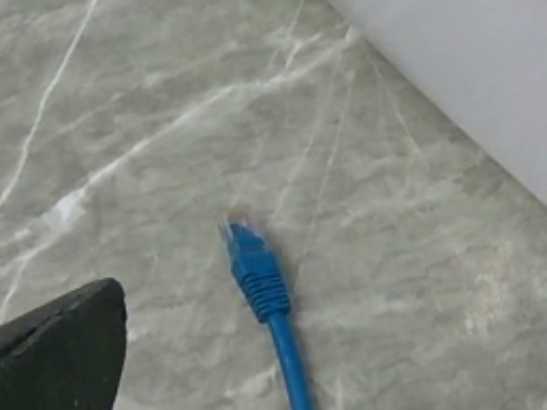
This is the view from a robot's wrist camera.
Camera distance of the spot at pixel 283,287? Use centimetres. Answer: About 27.5 centimetres
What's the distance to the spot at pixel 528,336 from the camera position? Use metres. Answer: About 0.256 metres
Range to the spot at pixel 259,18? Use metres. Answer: About 0.361 metres
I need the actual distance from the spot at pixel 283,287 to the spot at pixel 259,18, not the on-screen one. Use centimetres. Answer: About 13.7 centimetres
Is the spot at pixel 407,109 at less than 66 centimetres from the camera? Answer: Yes
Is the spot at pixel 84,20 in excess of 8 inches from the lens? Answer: Yes
